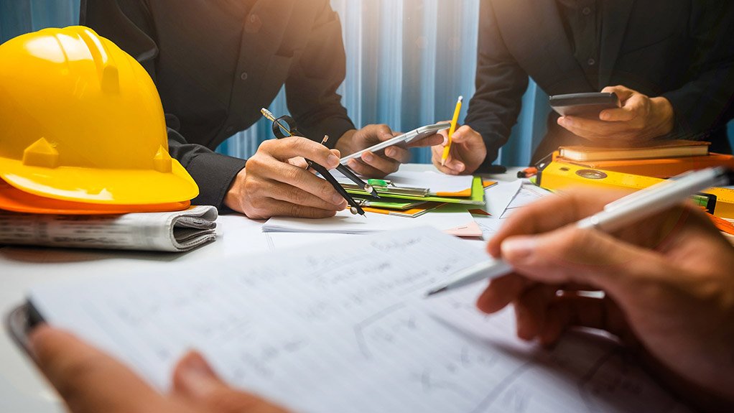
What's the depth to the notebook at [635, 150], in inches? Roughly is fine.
27 in
